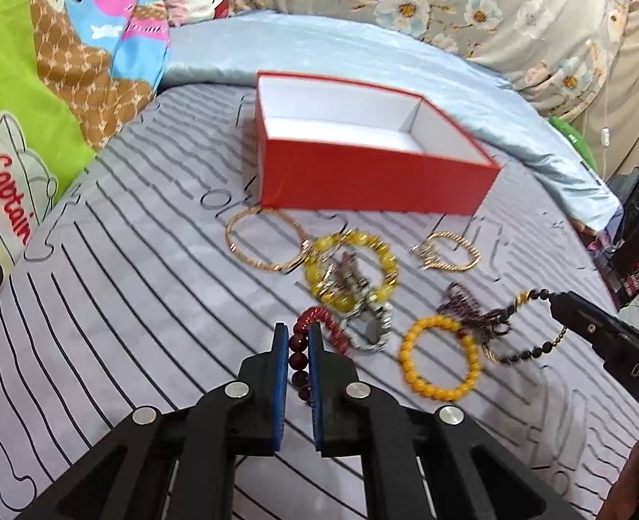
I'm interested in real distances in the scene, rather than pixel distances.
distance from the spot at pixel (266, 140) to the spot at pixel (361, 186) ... 8.5 cm.
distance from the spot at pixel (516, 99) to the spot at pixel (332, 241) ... 123.3 cm.
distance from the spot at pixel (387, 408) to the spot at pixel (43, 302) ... 22.0 cm.
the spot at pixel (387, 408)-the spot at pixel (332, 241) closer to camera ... The spot at pixel (387, 408).
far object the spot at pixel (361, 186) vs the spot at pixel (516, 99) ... The spot at pixel (516, 99).
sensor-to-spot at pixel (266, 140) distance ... 20.1 cm.
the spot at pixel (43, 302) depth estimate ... 14.2 cm.
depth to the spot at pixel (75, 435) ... 10.3 cm.
